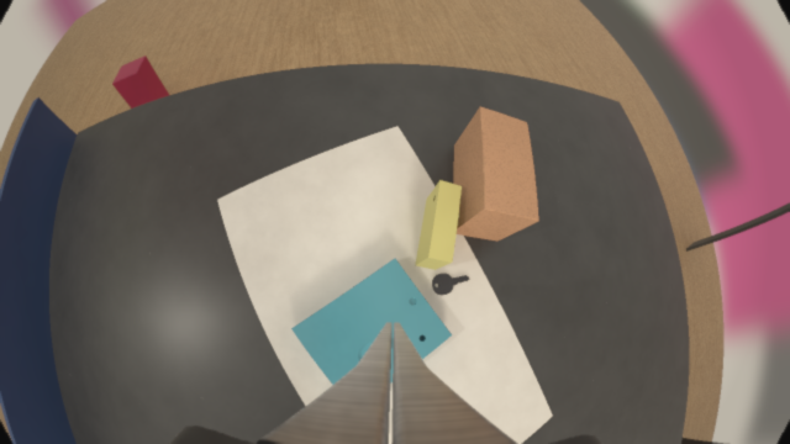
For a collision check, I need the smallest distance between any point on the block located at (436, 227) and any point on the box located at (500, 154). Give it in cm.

0.8

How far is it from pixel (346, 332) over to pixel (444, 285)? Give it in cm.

10.5

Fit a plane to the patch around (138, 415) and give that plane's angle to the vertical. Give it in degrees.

90

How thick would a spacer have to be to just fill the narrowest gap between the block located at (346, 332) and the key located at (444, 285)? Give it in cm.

1.7

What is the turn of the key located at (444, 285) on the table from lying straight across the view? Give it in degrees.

10

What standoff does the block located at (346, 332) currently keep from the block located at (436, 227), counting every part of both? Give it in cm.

1.6

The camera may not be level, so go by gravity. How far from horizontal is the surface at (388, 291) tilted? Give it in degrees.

0

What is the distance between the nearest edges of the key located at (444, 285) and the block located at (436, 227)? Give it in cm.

0.5

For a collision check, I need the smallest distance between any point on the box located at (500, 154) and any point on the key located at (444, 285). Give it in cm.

4.2

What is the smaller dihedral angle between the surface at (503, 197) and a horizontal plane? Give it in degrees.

0

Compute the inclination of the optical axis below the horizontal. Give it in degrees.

70

